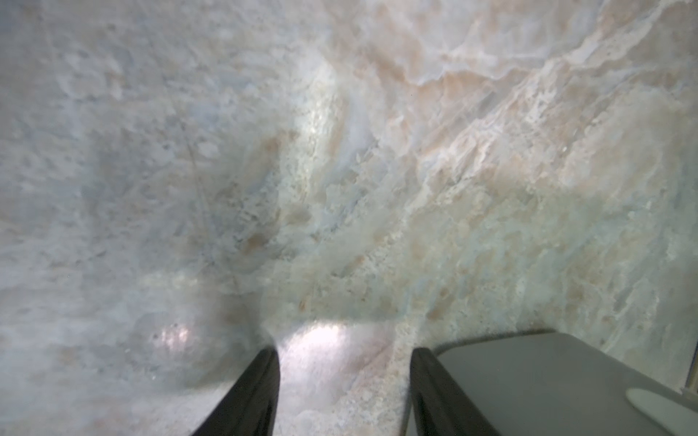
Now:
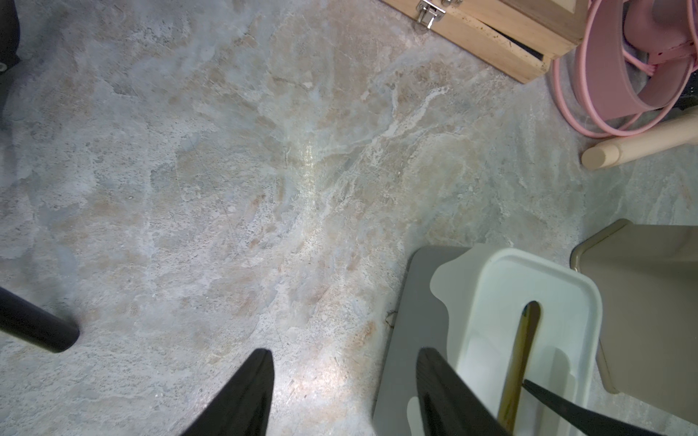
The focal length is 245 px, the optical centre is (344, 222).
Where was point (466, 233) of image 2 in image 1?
[613, 277]
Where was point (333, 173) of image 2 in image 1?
[455, 118]
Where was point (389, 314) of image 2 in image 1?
hidden
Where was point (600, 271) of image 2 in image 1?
out of view
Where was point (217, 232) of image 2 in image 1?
[166, 204]
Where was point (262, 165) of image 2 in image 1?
[305, 49]
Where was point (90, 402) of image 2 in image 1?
out of view
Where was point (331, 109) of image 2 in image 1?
out of view
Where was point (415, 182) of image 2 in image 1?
[582, 174]
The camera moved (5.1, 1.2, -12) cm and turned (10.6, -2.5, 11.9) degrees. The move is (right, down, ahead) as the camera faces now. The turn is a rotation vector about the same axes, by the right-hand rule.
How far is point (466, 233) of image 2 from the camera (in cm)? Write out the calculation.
Same point in image 1: (613, 277)
Lens distortion: small
Without the rotation = (613, 277) rotated by (-10.6, 2.5, -11.9) degrees = (661, 266)
Shift in x = 661 - 466 = 195 px
Pixels from centre = 661 - 344 = 317 px
Depth = (focal length * move right - pixels from centre * move ahead) / shift = (245 * 5.1 - 317 * (-12)) / 195 = (1249.5 - (-3804)) / 195 = 5053.5 / 195 = 25.9 cm
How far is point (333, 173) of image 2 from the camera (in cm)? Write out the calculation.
Same point in image 1: (455, 118)
Lens distortion: small
Without the rotation = (455, 118) rotated by (-10.6, 2.5, -11.9) degrees = (442, 146)
Shift in x = 442 - 333 = 109 px
Pixels from centre = 442 - 344 = 98 px
Depth = (focal length * move right - pixels from centre * move ahead) / shift = (245 * 5.1 - 98 * (-12)) / 109 = (1249.5 - (-1176)) / 109 = 2425.5 / 109 = 22.3 cm
